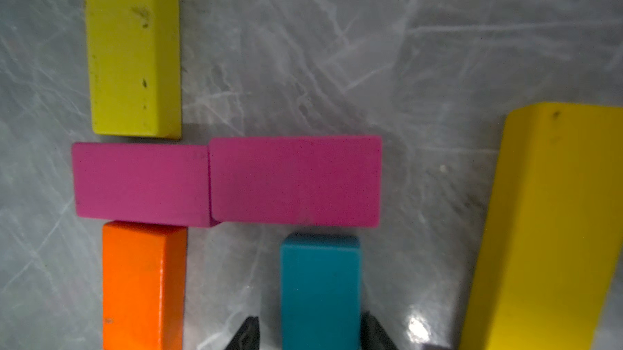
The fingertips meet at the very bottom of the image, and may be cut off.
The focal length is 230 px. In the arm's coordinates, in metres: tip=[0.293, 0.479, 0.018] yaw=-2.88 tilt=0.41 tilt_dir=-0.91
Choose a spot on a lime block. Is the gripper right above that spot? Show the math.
Lime block: pixel (134, 64)
Where the gripper would land: (302, 330)
Gap right in the picture ≈ -0.061 m
Gap up in the picture ≈ 0.096 m
Picture right, in the arm's axes = (cos(yaw), sin(yaw)) = (cos(-2.88), sin(-2.88)) = (-0.966, -0.259)
Picture up, in the arm's axes = (-sin(yaw), cos(yaw)) = (0.259, -0.966)
Move = gap right * picture right + gap up * picture up = -0.061 * (-0.966, -0.259) + 0.096 * (0.259, -0.966) = (0.084, -0.077) m
Target = tip + move = (0.293, 0.479) + (0.084, -0.077) = (0.377, 0.402) m
Distance to move = sqrt(0.084^2 + (-0.077)^2) = 0.114 m
Lined up (within 0.02 m)? 0.114 >= 0.02, so no
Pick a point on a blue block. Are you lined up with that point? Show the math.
Blue block: pixel (319, 275)
Where the gripper would land: (302, 330)
Gap right in the picture ≈ 0.007 m
Gap up in the picture ≈ 0.026 m
Picture right, in the arm's axes = (cos(yaw), sin(yaw)) = (cos(-2.88), sin(-2.88)) = (-0.966, -0.259)
Picture up, in the arm's axes = (-sin(yaw), cos(yaw)) = (0.259, -0.966)
Move = gap right * picture right + gap up * picture up = 0.007 * (-0.966, -0.259) + 0.026 * (0.259, -0.966) = (0.000, -0.027) m
Target = tip + move = (0.293, 0.479) + (0.000, -0.027) = (0.293, 0.452) m
Distance to move = sqrt(0.000^2 + (-0.027)^2) = 0.027 m
Lined up (within 0.02 m)? 0.027 >= 0.02, so no
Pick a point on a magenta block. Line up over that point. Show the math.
Magenta block: pixel (295, 181)
Where the gripper would land: (302, 330)
Gap right in the picture ≈ -0.001 m
Gap up in the picture ≈ 0.057 m
Picture right, in the arm's axes = (cos(yaw), sin(yaw)) = (cos(-2.88), sin(-2.88)) = (-0.966, -0.259)
Picture up, in the arm's axes = (-sin(yaw), cos(yaw)) = (0.259, -0.966)
Move = gap right * picture right + gap up * picture up = -0.001 * (-0.966, -0.259) + 0.057 * (0.259, -0.966) = (0.016, -0.055) m
Target = tip + move = (0.293, 0.479) + (0.016, -0.055) = (0.309, 0.424) m
Distance to move = sqrt(0.016^2 + (-0.055)^2) = 0.057 m
Lined up already (within 0.02 m)? 0.057 >= 0.02, so no
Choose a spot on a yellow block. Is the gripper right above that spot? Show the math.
Yellow block: pixel (541, 253)
Where the gripper would land: (302, 330)
Gap right in the picture ≈ 0.074 m
Gap up in the picture ≈ 0.038 m
Picture right, in the arm's axes = (cos(yaw), sin(yaw)) = (cos(-2.88), sin(-2.88)) = (-0.966, -0.259)
Picture up, in the arm's axes = (-sin(yaw), cos(yaw)) = (0.259, -0.966)
Move = gap right * picture right + gap up * picture up = 0.074 * (-0.966, -0.259) + 0.038 * (0.259, -0.966) = (-0.062, -0.056) m
Target = tip + move = (0.293, 0.479) + (-0.062, -0.056) = (0.231, 0.423) m
Distance to move = sqrt((-0.062)^2 + (-0.056)^2) = 0.084 m
Lined up (within 0.02 m)? 0.084 >= 0.02, so no
